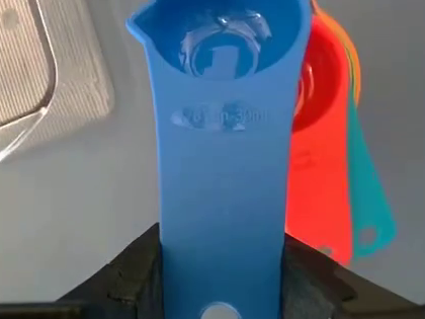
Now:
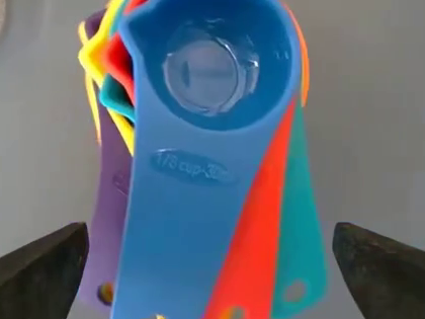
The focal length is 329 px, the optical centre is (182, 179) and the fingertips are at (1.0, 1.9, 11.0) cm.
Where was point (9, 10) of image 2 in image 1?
[114, 86]
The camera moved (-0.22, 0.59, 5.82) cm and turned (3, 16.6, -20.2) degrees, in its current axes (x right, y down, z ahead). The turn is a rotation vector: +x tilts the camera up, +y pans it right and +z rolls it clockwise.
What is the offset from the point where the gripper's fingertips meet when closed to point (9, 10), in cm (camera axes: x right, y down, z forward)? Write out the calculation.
Same point in image 1: (114, 86)
Lens distortion: small
Corrected for the turn = (114, 86) rotated by (-3, -16.6, 20.2) degrees = (48, 60)
Shift in y = 60 - 10 = 50 px
Pixels from centre = 60 - 179 = -119 px
Depth = (focal length × move down - pixels from centre × move ahead) / shift = (329 × 0.59 - (-119) × 5.82) / 50 = (194.11 - (-692.58)) / 50 = 886.69 / 50 = 17.7 cm
Right of the camera ≈ -9.5 cm
Down from the camera ≈ -9.2 cm
From the fingertips = (right, down, depth) - fingertips = (-9.5, -9.2, 17.7) - (1.0, 1.9, 11.0) = (-10.5, -11.1, 6.7) cm
If I closed now, would that point be between the fingertips? no
